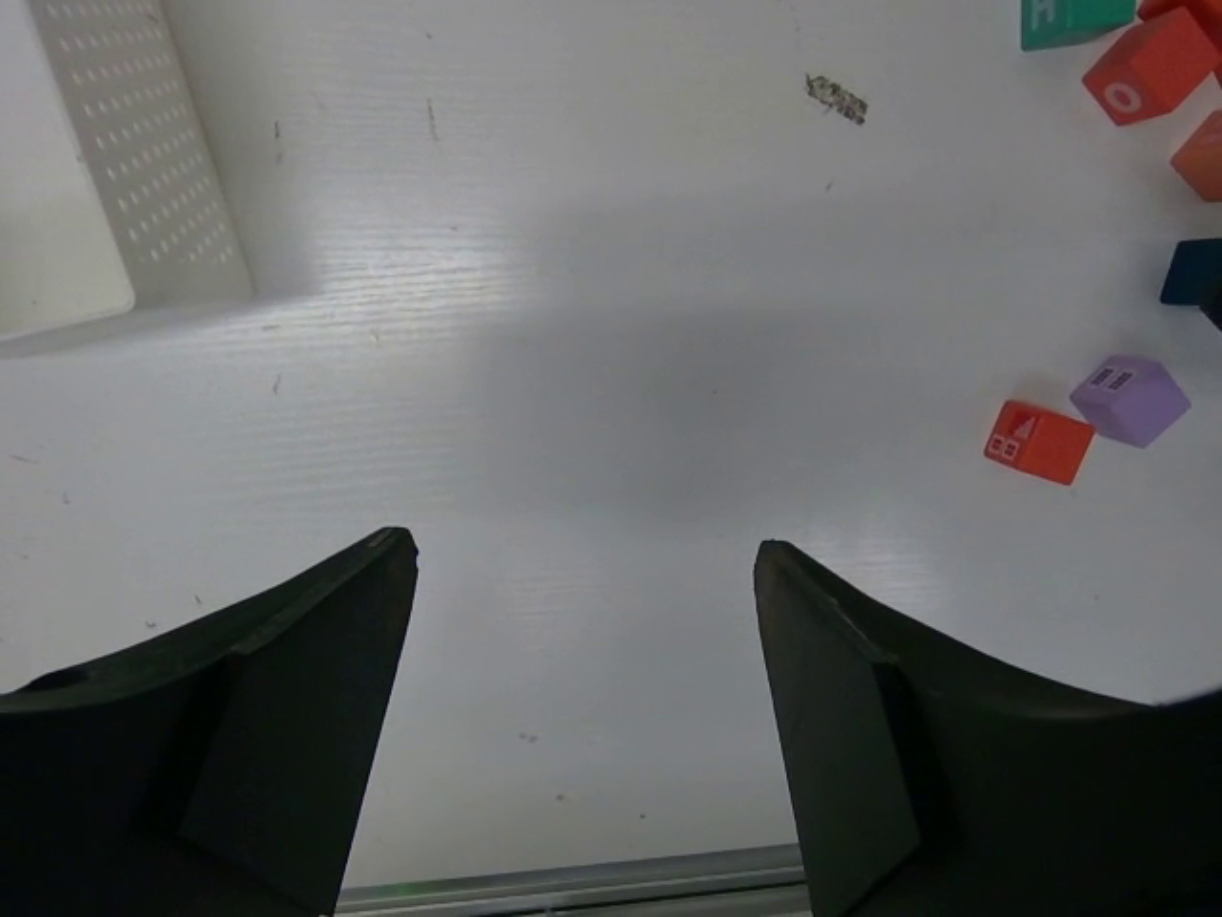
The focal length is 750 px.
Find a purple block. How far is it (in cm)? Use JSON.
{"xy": [1131, 400], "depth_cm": 34.1}
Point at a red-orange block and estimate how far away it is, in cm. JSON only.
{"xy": [1037, 440], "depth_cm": 34.1}
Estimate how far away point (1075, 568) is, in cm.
39.3
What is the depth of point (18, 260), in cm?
30.6
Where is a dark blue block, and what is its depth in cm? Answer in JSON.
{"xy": [1198, 258], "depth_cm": 34.8}
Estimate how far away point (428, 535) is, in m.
0.354
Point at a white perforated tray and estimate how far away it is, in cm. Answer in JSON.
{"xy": [117, 224], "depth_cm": 22.5}
